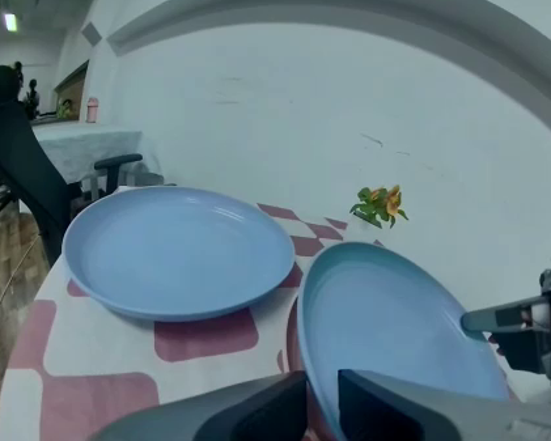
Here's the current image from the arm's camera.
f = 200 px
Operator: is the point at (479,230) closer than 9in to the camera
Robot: no
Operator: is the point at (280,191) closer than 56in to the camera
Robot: yes
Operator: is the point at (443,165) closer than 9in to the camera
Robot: no
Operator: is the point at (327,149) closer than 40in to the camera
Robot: yes
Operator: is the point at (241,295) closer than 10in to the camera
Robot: yes
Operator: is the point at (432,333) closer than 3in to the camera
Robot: no
